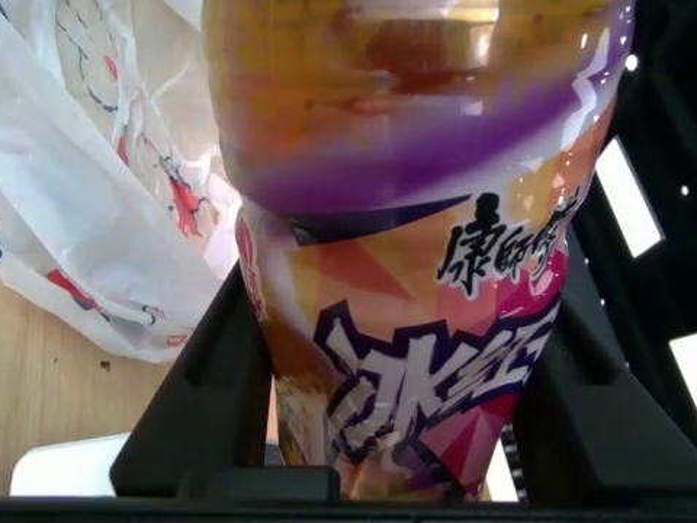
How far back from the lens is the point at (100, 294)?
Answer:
17.6cm
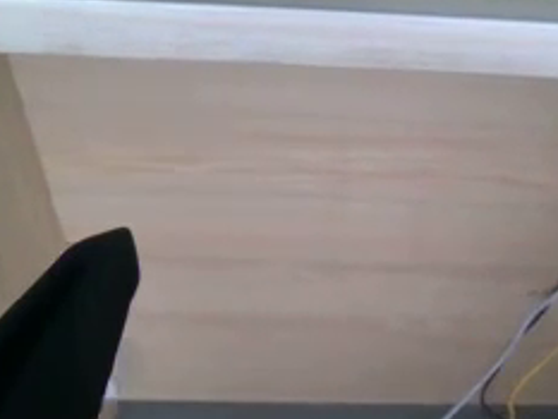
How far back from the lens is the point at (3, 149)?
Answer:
84.5cm
